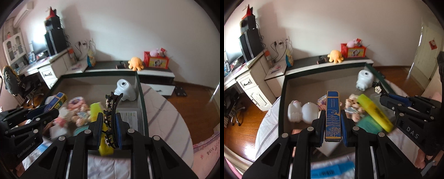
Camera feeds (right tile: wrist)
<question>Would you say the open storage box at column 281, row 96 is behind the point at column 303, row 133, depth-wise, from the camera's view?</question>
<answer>yes</answer>
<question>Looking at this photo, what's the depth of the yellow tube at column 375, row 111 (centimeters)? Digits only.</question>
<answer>14.9</answer>
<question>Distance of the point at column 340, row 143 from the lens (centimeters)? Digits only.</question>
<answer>15.2</answer>
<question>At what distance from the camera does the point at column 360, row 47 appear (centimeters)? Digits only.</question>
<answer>107.3</answer>
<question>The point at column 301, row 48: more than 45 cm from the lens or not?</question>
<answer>yes</answer>
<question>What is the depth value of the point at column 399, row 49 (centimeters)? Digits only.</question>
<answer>139.8</answer>
